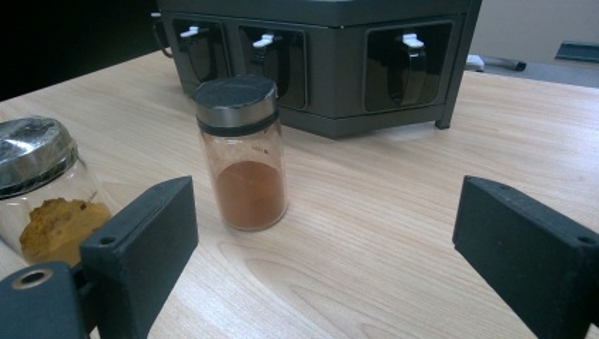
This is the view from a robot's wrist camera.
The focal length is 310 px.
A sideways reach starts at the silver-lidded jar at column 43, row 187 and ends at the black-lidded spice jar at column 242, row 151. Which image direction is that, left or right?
Right

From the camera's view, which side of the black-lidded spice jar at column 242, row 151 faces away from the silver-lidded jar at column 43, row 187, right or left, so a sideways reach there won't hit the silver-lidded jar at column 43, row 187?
Right

